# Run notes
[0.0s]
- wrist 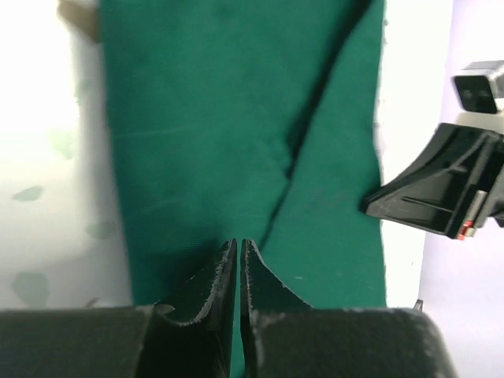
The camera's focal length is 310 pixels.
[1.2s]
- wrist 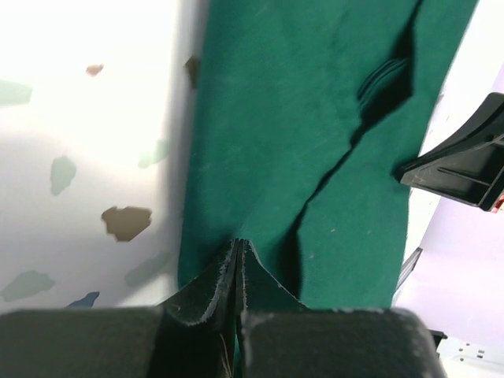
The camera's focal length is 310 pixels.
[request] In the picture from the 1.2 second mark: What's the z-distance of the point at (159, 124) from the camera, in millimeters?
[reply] 104 mm.
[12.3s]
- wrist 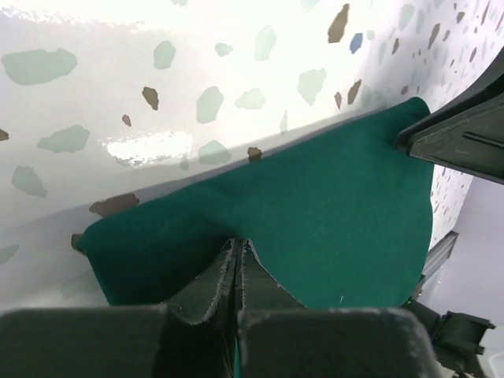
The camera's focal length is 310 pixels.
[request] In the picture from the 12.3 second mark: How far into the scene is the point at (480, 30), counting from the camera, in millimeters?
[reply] 367 mm.
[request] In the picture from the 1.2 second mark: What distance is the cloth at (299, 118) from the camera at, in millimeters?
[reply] 154 mm.
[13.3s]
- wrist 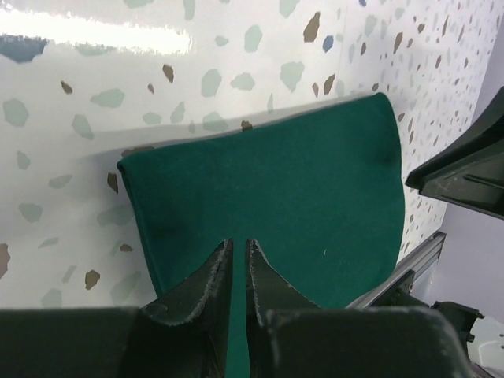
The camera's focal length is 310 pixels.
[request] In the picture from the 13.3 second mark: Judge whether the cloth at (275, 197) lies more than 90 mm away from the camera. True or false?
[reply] True.
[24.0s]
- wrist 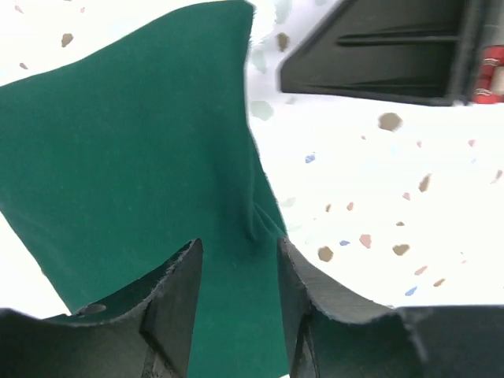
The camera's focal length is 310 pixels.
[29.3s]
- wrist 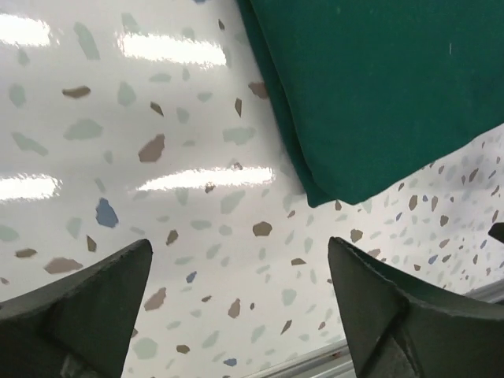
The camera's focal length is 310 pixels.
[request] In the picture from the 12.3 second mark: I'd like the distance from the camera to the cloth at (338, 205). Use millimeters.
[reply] 199 mm.
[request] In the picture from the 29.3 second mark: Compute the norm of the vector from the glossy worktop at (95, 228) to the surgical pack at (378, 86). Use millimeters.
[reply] 227 mm.
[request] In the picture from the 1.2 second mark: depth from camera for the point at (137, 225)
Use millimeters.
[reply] 114 mm.
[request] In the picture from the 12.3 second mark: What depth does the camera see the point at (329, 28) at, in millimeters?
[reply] 189 mm.
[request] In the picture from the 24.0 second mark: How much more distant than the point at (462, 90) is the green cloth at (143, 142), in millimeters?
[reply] 89 mm.
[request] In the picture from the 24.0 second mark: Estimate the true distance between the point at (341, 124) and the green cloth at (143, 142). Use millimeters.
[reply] 151 mm.
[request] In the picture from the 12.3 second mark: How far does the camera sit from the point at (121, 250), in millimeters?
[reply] 114 mm.
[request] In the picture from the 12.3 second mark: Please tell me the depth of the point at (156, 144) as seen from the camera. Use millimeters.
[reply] 140 mm.
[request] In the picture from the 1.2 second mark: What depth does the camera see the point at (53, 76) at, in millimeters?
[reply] 76 mm.
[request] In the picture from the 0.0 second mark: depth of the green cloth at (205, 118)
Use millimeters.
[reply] 145 mm.
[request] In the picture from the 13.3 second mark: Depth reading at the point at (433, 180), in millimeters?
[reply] 239 mm.
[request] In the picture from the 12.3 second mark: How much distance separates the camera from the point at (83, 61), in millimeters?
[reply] 109 mm.
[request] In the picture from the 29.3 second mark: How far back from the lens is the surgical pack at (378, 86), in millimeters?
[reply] 232 mm.
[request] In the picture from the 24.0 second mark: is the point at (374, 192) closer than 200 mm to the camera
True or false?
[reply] False.
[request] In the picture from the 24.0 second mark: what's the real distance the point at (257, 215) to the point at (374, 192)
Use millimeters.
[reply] 121 mm.
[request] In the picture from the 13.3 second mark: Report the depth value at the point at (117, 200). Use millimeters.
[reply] 178 mm.
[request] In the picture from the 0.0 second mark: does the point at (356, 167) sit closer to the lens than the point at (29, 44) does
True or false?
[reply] False.
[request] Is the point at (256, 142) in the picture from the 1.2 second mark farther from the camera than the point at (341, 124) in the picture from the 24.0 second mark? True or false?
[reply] False.
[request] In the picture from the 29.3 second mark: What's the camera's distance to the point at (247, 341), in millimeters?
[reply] 299 mm.
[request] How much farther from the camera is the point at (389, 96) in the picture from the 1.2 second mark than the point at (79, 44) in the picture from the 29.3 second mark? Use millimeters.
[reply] 50 mm.
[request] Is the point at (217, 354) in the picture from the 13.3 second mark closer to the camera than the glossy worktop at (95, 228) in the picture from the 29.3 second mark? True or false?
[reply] True.
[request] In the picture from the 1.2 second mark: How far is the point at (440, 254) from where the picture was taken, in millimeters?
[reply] 790 mm.
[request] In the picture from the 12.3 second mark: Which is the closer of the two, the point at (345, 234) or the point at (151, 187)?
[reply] The point at (151, 187).
